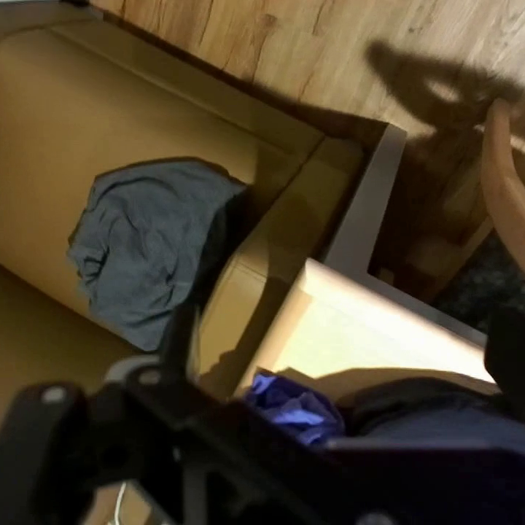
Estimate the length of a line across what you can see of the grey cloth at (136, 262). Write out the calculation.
True size ~ 33.6 cm
Endpoints: (104, 322), (193, 160)
Size in the image = sqrt((193 - 104)**2 + (322 - 160)**2) = 185 px
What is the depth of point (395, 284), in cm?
139.6
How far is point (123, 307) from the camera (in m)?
0.92
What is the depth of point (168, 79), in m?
1.07
